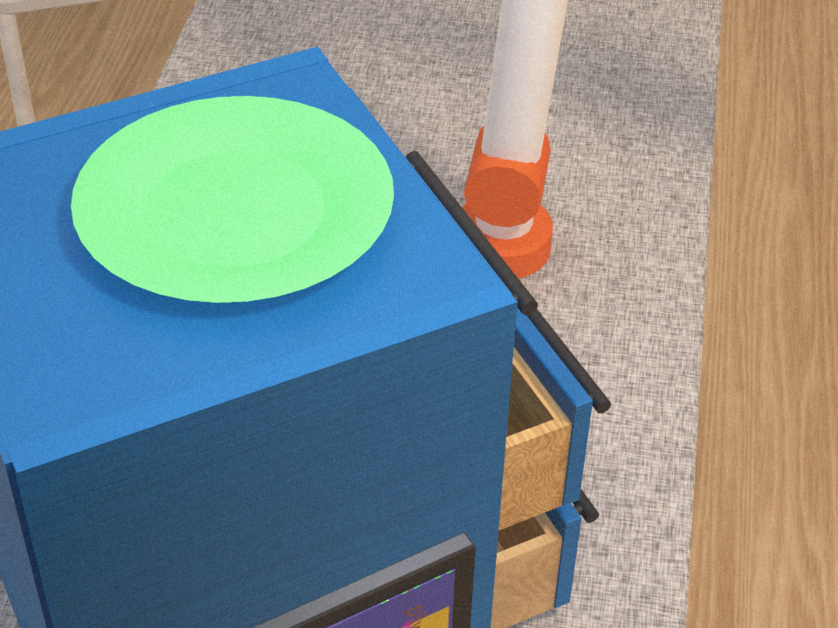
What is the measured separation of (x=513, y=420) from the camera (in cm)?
104.2

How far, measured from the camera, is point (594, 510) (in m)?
1.108

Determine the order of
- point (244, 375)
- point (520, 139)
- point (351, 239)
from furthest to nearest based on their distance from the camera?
point (520, 139) → point (351, 239) → point (244, 375)

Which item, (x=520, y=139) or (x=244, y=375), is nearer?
(x=244, y=375)

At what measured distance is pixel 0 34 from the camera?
236.2cm

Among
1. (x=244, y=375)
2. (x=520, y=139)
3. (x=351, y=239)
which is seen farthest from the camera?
(x=520, y=139)

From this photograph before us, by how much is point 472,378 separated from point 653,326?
51.4 cm

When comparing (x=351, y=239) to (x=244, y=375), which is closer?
(x=244, y=375)

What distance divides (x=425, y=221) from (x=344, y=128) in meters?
0.081

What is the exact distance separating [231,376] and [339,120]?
19.8 cm

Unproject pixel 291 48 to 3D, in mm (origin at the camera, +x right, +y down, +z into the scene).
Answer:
(-130, -273, 1627)

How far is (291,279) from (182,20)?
2.368 m

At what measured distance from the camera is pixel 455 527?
0.944 meters

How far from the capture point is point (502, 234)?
53.69 inches

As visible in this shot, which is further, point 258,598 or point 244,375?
point 258,598

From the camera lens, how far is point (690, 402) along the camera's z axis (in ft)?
4.202

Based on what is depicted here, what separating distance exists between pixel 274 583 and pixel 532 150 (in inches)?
20.83

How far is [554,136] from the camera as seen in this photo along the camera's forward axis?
1.529 metres

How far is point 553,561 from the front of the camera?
42.28 inches

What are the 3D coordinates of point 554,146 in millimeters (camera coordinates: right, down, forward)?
(130, -160, 1517)

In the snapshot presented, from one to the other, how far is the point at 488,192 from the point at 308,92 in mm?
379

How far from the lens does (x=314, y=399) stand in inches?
31.86

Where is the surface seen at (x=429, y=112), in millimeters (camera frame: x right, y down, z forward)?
(11, -198, 1554)
